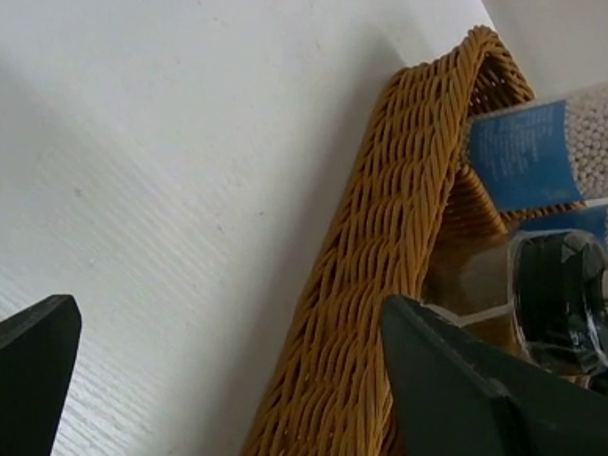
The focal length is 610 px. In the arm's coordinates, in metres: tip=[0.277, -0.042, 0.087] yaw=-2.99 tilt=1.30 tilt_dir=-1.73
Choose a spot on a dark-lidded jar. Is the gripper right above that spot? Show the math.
Dark-lidded jar: pixel (538, 295)
Going straight down, the gripper lands at: (60, 336)
Error right in the picture: about 0.139 m
Error up in the picture: about 0.019 m
Picture right, in the arm's axes = (cos(yaw), sin(yaw)) = (cos(-2.99), sin(-2.99)) = (-0.989, -0.151)
Picture up, in the arm's axes = (-sin(yaw), cos(yaw)) = (0.151, -0.989)
Move = error right * picture right + error up * picture up = 0.139 * (-0.989, -0.151) + 0.019 * (0.151, -0.989) = (-0.135, -0.040) m
Goal = tip + move = (0.277, -0.042) + (-0.135, -0.040) = (0.142, -0.082) m
Distance to move = sqrt((-0.135)^2 + (-0.040)^2) = 0.141 m
Lined up (within 0.02 m)? 0.141 >= 0.02, so no
